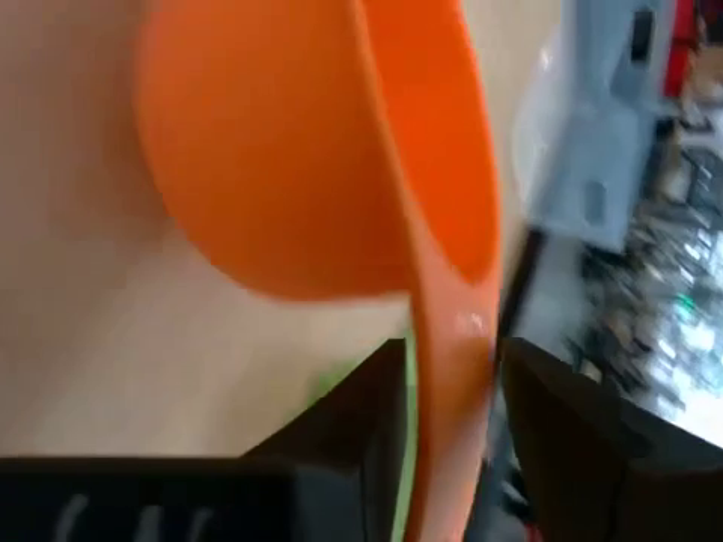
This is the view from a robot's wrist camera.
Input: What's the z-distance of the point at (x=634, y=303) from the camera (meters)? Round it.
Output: 4.54 m
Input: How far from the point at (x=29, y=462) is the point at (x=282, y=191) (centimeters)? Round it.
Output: 5 cm
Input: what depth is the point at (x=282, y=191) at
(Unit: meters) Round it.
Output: 0.08 m
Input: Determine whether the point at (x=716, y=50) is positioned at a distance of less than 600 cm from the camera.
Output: yes
